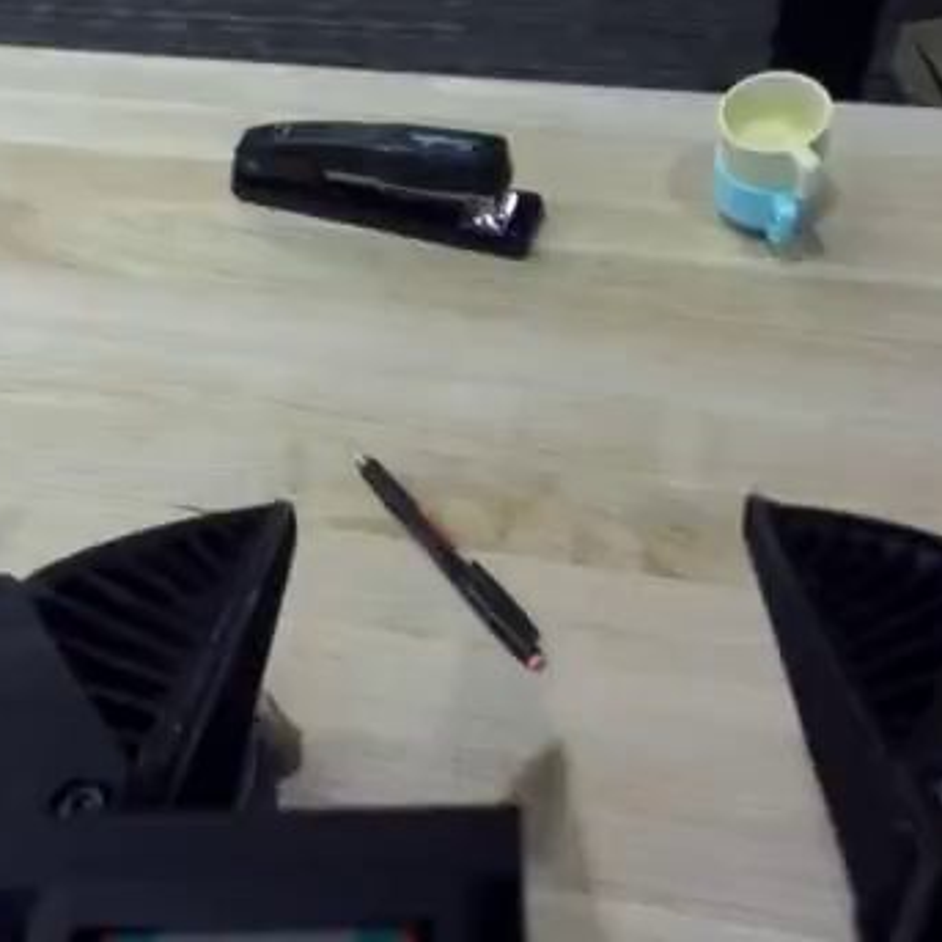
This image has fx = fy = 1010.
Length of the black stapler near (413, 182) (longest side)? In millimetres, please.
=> Somewhere around 175 millimeters.
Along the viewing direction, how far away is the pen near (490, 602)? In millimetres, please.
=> Around 453 millimeters.
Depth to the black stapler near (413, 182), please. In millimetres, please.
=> 544 millimeters from the camera.
